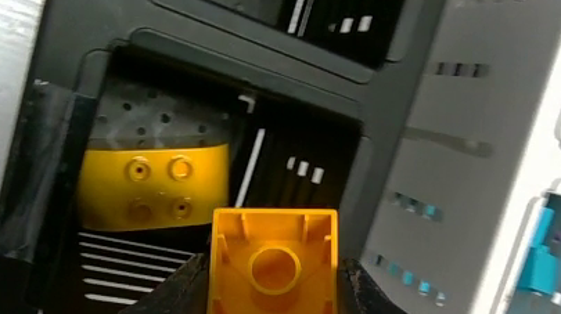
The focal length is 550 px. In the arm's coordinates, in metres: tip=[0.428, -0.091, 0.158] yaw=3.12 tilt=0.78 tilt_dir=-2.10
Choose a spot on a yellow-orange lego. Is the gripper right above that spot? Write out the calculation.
Yellow-orange lego: pixel (273, 255)
Where the gripper would land: (276, 269)
Offset right in the picture ≈ -0.004 m
Offset up in the picture ≈ 0.007 m
Picture right, in the arm's axes = (cos(yaw), sin(yaw)) = (cos(3.12), sin(3.12)) = (-1.000, 0.022)
Picture up, in the arm's axes = (-sin(yaw), cos(yaw)) = (-0.022, -1.000)
Move = offset right · picture right + offset up · picture up = -0.004 · (-1.000, 0.022) + 0.007 · (-0.022, -1.000) = (0.004, -0.007) m
Target = tip + move = (0.428, -0.091) + (0.004, -0.007) = (0.432, -0.098) m
Length of the move = √(0.004² + (-0.007)²) = 0.008 m
Lined up (within 0.02 m)? 0.008 < 0.02, so yes
